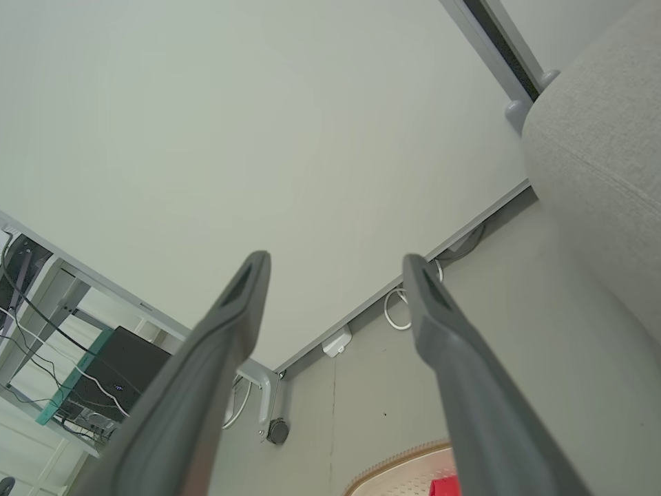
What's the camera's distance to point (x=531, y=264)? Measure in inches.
26.7 in.
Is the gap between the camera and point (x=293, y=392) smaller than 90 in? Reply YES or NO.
YES.
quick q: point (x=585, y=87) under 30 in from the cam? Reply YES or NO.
YES.
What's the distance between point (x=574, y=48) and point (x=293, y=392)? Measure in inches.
43.0 in.
